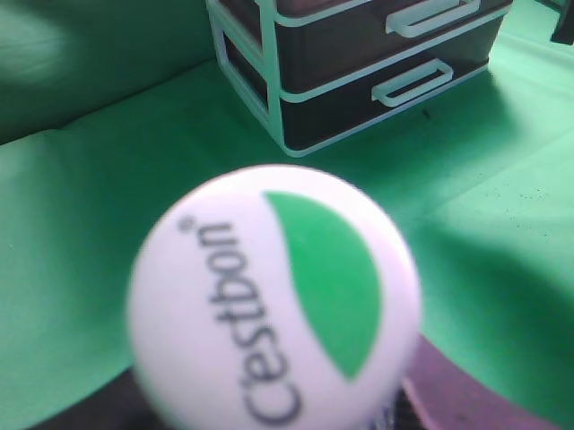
Query: How much further away from here is the spot at pixel (241, 93) than the spot at pixel (48, 311)? Measure in inches. Say it as you would aloud.
Result: six inches
Query: At what distance from the camera does the spot at pixel (96, 282) appear? Measure in inches. Say it as you would aloud.
Result: eighteen inches
Query: I'd like to know how much farther the spot at pixel (104, 135) is than the spot at pixel (348, 73) from where the camera is. Measure in inches. Say it as you would aloud.
Result: four inches
Query: Compute the norm of the vector from the spot at pixel (385, 31) to the spot at pixel (348, 73). Measure in inches. Say it as you would aloud.
Result: two inches
Query: Roughly how far is the spot at pixel (96, 282) from the spot at pixel (48, 311) in the actual scene? Measure in inches. Say it as you would aloud.
Result: two inches
Query: What's the camera depth reading for the spot at pixel (385, 31)? Measure in inches. Say it as you would aloud.
Result: eighteen inches
Query: Please estimate how far the spot at pixel (241, 93) lies from the spot at pixel (19, 248). Measure in inches. Say it as you would aloud.
Result: thirteen inches
Query: camera to the spot at pixel (19, 248) distance pls
Measure in inches. Say it as you would aloud.
Result: nineteen inches
